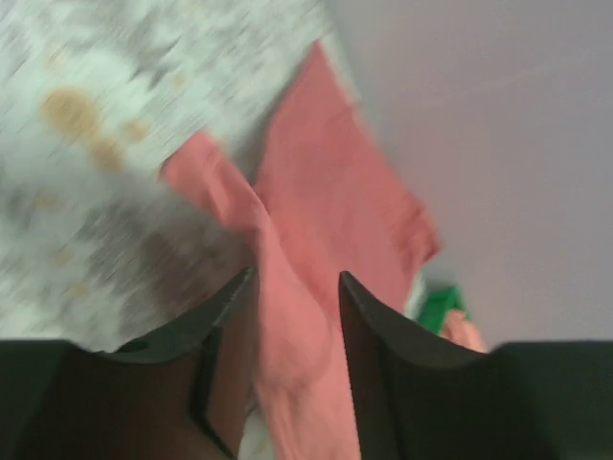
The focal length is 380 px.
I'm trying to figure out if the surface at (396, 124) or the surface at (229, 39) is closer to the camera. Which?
The surface at (229, 39).
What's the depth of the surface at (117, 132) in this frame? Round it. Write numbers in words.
Thirty-five centimetres.
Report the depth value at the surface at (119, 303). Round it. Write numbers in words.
Thirty-three centimetres.
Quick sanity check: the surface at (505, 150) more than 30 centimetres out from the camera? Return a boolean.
True
